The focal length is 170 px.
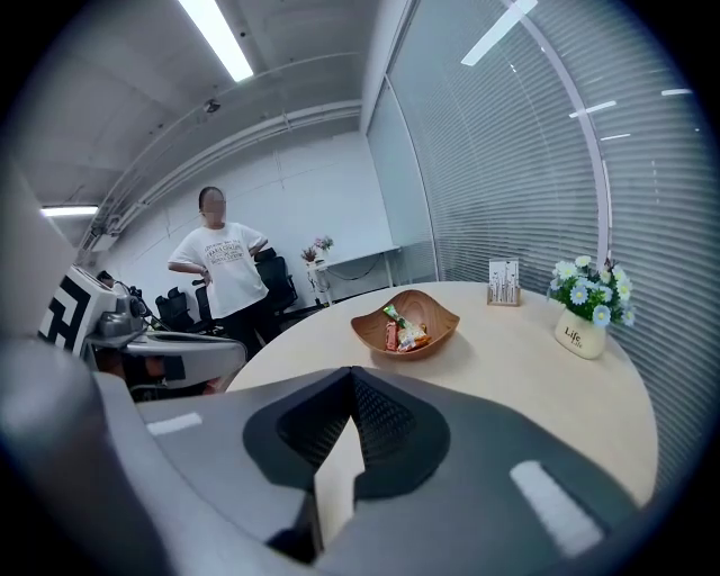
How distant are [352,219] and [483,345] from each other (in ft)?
7.459

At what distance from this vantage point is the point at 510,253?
2.020 feet

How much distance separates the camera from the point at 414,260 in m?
1.743

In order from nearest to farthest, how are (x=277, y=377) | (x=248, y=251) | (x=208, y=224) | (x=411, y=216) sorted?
(x=277, y=377) → (x=208, y=224) → (x=248, y=251) → (x=411, y=216)

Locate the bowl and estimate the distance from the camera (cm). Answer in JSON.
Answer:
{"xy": [433, 327], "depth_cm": 39.9}

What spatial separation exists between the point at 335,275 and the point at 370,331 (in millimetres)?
2081

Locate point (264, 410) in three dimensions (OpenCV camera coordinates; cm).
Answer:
(-3.6, 4.9, 5.3)

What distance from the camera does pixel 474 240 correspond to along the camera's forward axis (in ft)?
2.731

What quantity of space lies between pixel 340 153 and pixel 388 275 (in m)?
1.947

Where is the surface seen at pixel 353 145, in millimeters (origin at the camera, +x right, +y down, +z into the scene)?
(-54, -2066, 2108)

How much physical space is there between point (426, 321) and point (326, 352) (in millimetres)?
286

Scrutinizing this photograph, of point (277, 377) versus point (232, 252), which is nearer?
point (277, 377)

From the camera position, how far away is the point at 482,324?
38.7 cm

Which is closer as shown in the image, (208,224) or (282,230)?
(208,224)

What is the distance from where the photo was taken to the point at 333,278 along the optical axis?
2.479 meters

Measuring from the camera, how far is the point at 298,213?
7.555 feet

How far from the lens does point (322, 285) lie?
221.7 centimetres

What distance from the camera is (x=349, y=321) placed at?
1.966ft
